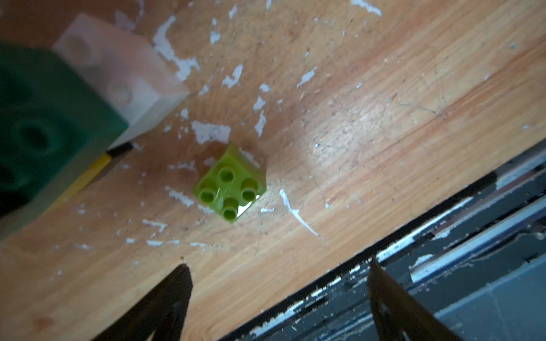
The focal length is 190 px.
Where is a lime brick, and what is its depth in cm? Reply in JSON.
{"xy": [230, 184], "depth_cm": 10.5}
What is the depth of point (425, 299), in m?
0.199
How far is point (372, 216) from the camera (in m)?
0.153
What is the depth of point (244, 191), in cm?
10.7
